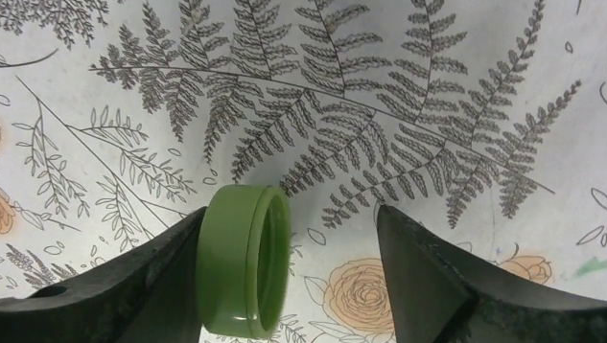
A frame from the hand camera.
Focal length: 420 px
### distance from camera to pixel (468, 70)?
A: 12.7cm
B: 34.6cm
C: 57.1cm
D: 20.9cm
A

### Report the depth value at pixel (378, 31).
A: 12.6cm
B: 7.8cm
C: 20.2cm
A

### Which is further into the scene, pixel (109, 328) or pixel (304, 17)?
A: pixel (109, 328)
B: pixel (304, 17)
B

